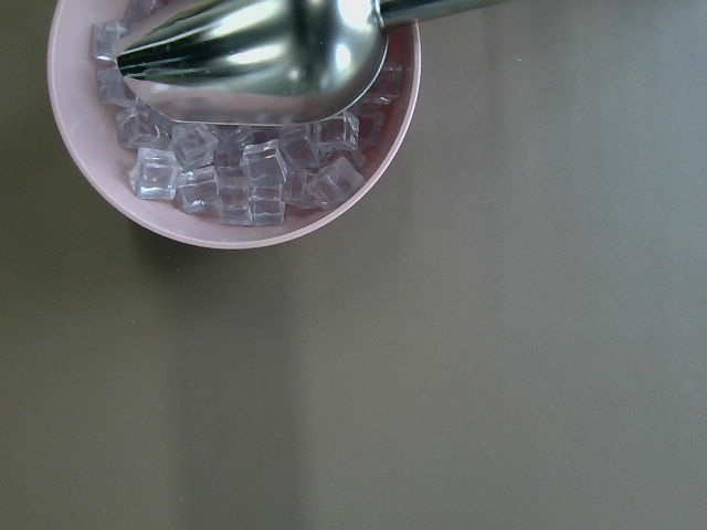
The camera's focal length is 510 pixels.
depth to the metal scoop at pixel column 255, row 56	0.262 meters
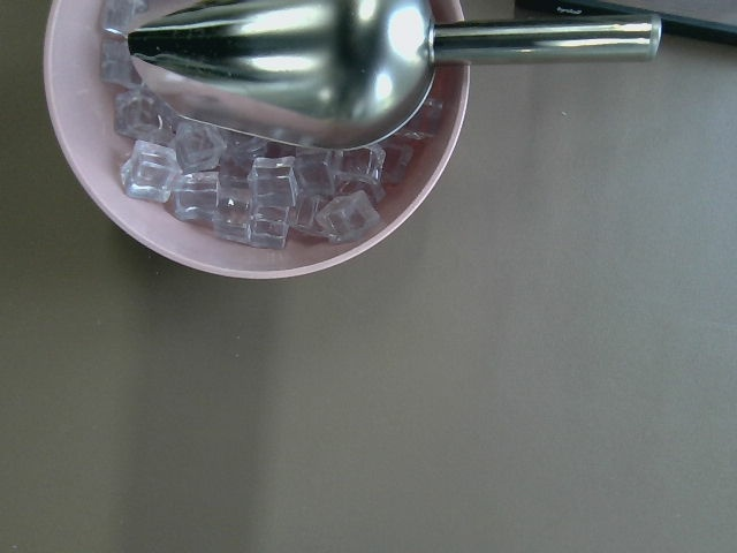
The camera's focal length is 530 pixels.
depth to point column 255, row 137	0.286 meters
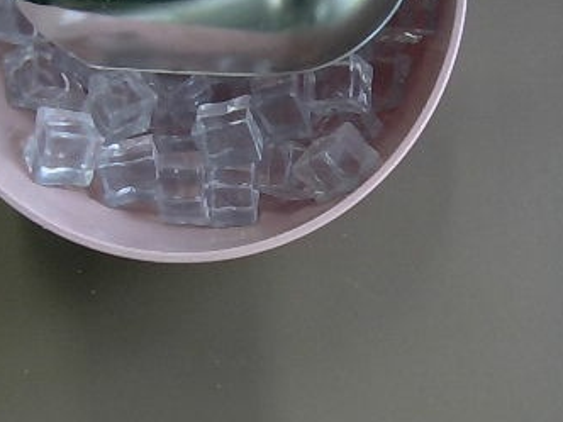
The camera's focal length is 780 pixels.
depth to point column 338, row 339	0.364 meters
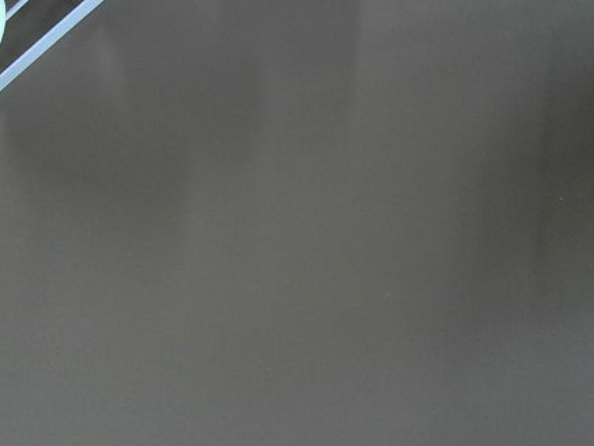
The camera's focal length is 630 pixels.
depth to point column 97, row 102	0.377 meters
